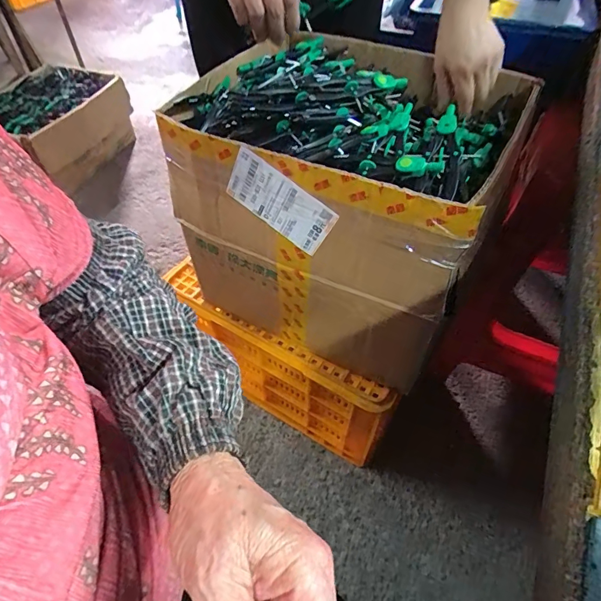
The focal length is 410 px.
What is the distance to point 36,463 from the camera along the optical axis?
0.18 metres

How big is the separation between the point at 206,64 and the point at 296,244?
48.5cm

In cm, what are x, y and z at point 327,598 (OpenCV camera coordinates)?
(1.1, 12.7, 17.6)

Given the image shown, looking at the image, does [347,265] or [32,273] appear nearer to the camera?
[32,273]

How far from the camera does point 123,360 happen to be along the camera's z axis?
280 mm

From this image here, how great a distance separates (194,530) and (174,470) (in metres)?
0.04

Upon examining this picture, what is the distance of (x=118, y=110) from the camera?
1.63 m

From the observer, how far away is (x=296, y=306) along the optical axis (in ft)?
1.97

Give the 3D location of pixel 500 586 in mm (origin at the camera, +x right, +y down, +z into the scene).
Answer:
(337, 482, 693)

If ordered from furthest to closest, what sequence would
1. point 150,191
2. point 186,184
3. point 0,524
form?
point 150,191
point 186,184
point 0,524

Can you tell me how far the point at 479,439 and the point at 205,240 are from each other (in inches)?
28.16

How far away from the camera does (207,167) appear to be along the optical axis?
49.3 centimetres

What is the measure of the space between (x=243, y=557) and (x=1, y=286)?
0.17 metres

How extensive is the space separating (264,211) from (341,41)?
0.38 metres

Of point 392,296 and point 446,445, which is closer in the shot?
point 392,296

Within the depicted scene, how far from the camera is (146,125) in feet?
6.25

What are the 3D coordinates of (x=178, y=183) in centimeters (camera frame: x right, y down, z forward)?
(-16.4, -15.7, 55.3)

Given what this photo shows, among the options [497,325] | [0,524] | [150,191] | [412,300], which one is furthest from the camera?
[150,191]

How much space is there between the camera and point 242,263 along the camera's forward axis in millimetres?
588

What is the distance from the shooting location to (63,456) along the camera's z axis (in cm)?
19.8

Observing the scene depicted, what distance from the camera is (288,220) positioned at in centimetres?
48.4

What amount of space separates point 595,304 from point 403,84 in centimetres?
37.9

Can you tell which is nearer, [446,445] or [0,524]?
[0,524]
